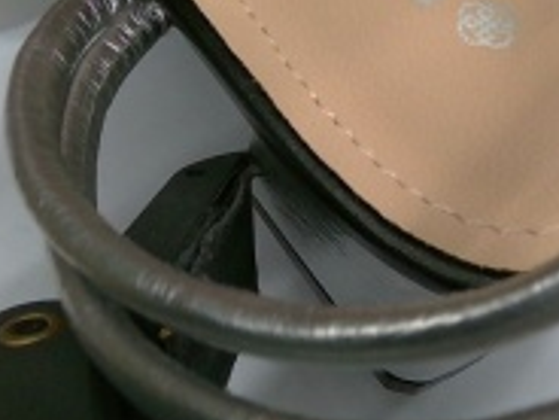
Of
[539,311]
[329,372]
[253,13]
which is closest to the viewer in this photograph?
[539,311]

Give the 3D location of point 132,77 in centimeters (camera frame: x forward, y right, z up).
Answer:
(14.7, -3.1, 2.9)

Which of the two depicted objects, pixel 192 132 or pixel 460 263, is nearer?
pixel 460 263

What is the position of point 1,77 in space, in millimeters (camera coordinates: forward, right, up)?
(146, -57, 28)

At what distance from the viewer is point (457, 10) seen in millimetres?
78

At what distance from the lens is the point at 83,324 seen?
0.067 metres

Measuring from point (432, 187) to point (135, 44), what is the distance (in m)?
0.045

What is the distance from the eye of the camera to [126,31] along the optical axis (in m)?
0.088

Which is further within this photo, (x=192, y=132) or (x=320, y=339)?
(x=192, y=132)

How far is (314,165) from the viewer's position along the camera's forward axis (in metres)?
0.072

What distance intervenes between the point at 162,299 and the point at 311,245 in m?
0.052

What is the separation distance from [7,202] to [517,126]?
105 mm

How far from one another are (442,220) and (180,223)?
31 mm

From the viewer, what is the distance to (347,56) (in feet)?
0.253

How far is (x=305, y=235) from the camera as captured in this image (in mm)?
109

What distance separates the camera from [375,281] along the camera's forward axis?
10.0cm

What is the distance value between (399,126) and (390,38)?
1.3 cm

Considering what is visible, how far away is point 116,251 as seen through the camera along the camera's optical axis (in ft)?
0.209

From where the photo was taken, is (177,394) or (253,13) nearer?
(177,394)

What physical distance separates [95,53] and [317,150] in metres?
0.033

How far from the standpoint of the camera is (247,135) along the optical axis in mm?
144

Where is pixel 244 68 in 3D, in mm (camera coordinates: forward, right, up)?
(78, -4, 17)

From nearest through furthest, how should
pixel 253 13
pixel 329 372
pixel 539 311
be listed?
pixel 539 311, pixel 253 13, pixel 329 372
